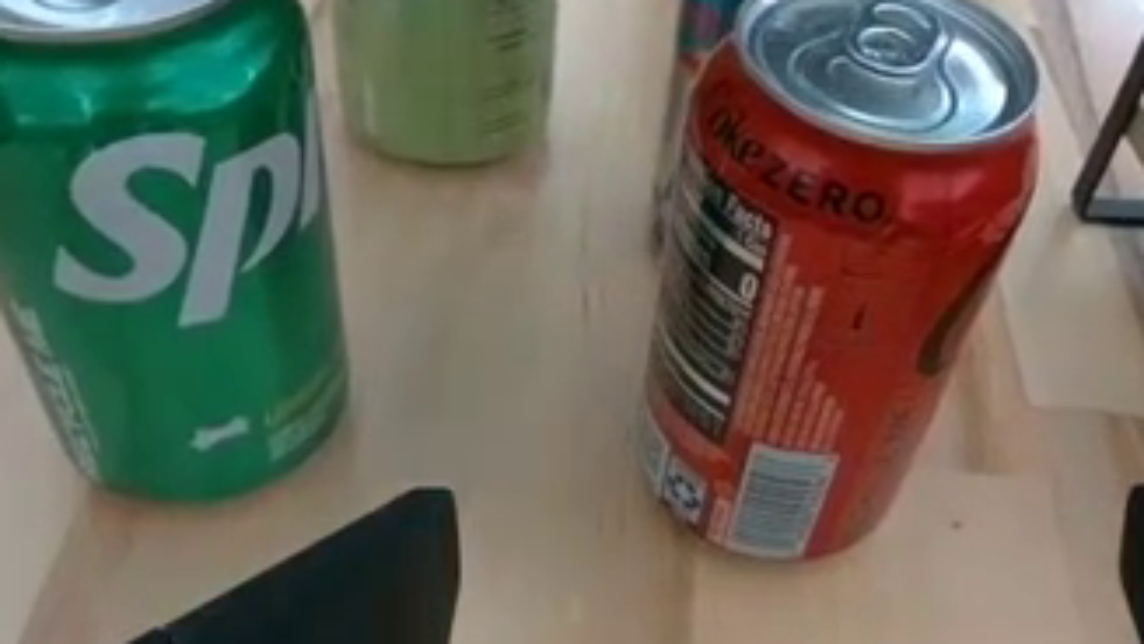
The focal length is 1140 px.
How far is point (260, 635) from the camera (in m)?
0.074
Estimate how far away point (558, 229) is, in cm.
33.6
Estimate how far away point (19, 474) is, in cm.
25.5
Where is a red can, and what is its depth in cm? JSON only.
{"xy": [851, 197], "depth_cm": 18.5}
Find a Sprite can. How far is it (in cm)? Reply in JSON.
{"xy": [103, 33], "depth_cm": 17.4}
